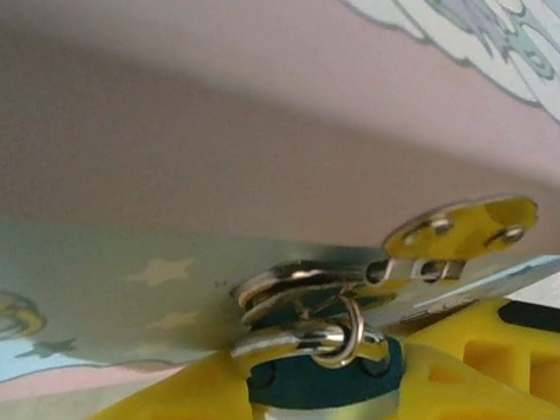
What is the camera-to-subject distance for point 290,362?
8.0cm

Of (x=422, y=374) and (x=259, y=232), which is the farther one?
(x=422, y=374)

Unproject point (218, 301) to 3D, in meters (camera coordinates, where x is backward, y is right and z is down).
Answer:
(-0.070, -0.008, 0.011)

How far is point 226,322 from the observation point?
79mm

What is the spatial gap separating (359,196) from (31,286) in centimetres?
3.3

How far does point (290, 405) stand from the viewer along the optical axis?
0.078 metres

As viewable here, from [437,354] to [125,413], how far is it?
0.151ft

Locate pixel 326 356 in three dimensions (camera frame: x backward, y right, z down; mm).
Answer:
(-74, 6, 20)

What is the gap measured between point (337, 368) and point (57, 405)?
111 millimetres

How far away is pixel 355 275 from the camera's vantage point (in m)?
0.069

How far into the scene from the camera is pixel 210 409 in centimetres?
7.3

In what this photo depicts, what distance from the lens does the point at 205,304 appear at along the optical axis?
7.0 centimetres

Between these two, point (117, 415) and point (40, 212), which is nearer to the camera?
point (40, 212)

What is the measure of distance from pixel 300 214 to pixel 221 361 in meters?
0.044

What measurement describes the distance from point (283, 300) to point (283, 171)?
28 mm

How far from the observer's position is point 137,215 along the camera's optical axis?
46 millimetres

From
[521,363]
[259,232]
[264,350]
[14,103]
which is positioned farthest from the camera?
[521,363]

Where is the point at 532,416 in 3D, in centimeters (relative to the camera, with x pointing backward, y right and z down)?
(-6.7, 3.2, 2.6)

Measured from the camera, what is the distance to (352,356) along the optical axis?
0.073 meters

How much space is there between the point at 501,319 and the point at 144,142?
9.6cm

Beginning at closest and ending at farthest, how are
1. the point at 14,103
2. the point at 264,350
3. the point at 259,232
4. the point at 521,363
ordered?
the point at 14,103 → the point at 259,232 → the point at 264,350 → the point at 521,363

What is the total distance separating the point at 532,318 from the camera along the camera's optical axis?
111 mm
